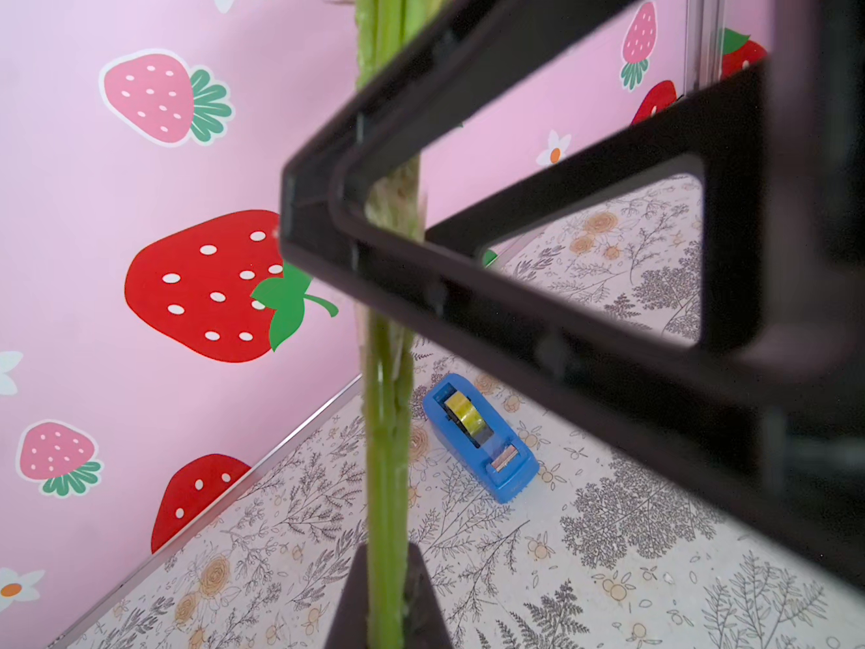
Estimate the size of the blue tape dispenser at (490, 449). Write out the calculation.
Physical size ~ 12.1 cm
Edges: (434, 387), (524, 487)
Size in pixels = sqrt((524 - 434)**2 + (487 - 387)**2) = 135 px
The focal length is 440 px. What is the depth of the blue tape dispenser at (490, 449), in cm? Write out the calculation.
Depth = focal length * physical size / size in pixels = 440 * 12.1 / 135 = 39.4 cm
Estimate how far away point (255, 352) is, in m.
0.470
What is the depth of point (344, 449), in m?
0.509
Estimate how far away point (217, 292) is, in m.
0.423
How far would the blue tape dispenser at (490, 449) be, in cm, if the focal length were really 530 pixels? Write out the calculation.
Depth = focal length * physical size / size in pixels = 530 * 12.1 / 135 = 47.5 cm
